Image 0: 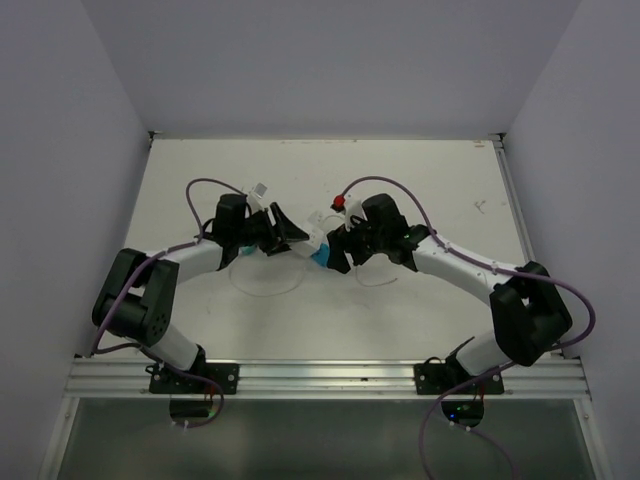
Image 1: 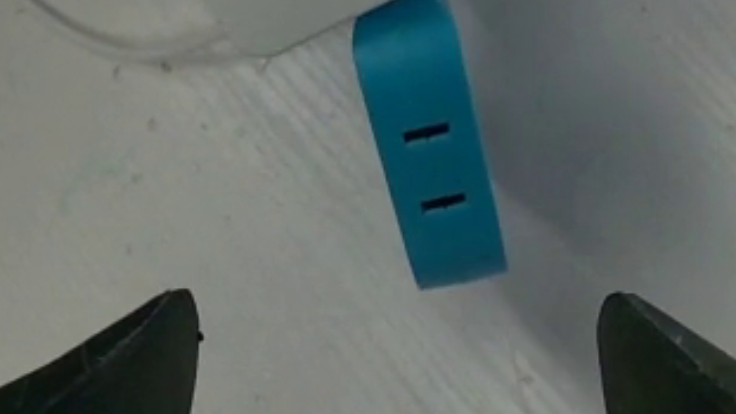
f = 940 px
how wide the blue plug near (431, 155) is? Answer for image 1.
1.5 cm

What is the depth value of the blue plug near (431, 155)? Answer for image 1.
13.6 cm

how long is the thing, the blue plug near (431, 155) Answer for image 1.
4.6 cm

